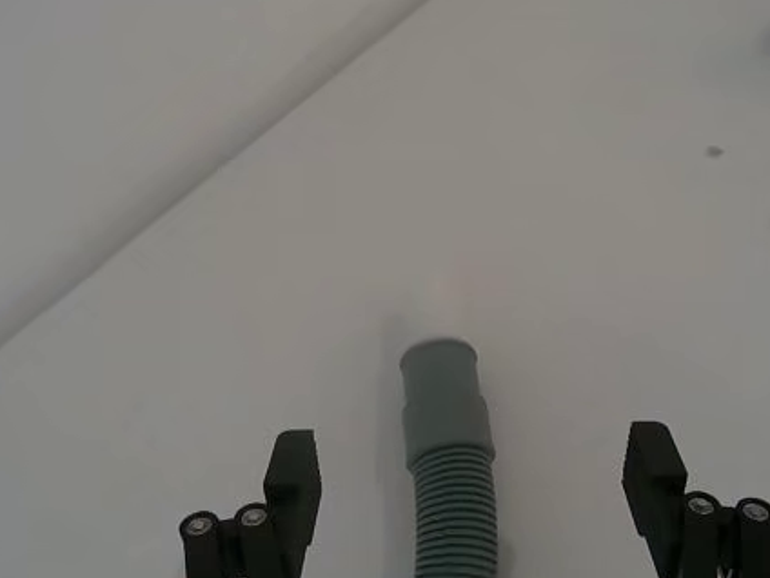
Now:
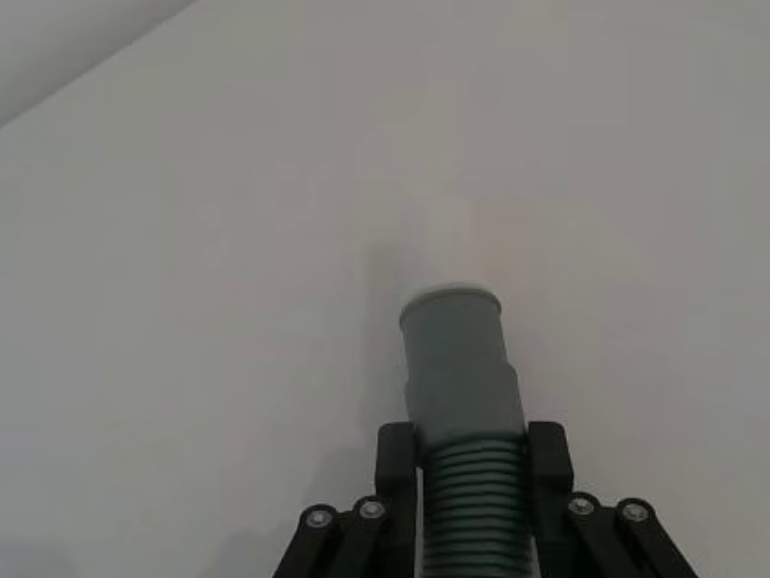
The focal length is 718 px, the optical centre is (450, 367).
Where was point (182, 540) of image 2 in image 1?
hidden
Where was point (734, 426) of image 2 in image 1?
[686, 418]
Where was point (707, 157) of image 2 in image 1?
[650, 219]
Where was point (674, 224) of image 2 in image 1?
[629, 273]
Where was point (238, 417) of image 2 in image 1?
hidden
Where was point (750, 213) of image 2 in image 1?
[688, 258]
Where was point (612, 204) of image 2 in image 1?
[579, 263]
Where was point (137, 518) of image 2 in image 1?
hidden
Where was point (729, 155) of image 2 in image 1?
[667, 215]
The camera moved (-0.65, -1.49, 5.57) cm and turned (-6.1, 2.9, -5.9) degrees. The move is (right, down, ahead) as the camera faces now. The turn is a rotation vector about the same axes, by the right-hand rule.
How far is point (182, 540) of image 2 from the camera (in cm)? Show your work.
In image 1: hidden, so can't triangulate
Depth by eye ≈ 17.3 cm
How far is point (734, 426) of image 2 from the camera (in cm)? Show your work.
In image 1: (686, 418)
Lens distortion: small
Without the rotation = (686, 418) rotated by (6.1, -2.9, 5.9) degrees = (643, 363)
Shift in x = 643 - 734 = -91 px
Pixels from centre = 643 - 450 = 193 px
Depth = (focal length · move right - pixels from centre · move ahead) / shift = (718 · (-0.65) - 193 · 5.57) / (-91) = (-466.7 - 1075.01) / (-91) = -1541.71 / (-91) = 16.9 cm
